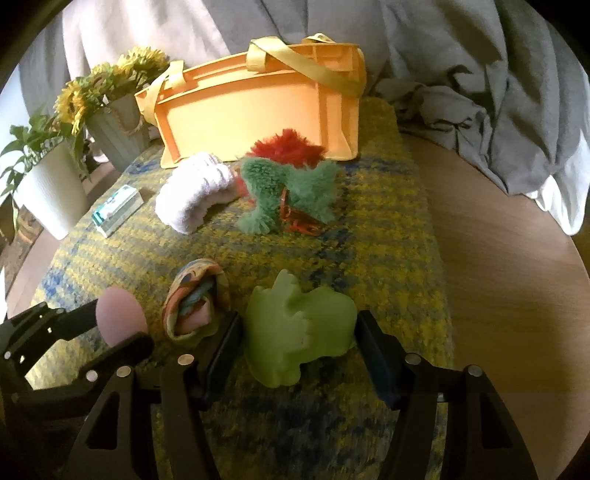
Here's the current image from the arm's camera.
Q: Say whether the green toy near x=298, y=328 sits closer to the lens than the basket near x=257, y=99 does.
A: yes
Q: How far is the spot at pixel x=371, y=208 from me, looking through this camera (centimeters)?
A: 19.3 cm
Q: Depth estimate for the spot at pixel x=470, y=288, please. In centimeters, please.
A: 13.7 cm
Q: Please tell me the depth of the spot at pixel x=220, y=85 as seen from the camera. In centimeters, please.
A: 19.1 cm
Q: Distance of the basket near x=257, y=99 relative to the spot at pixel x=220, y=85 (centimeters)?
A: 4.8 cm
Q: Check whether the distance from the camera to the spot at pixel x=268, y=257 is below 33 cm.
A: yes
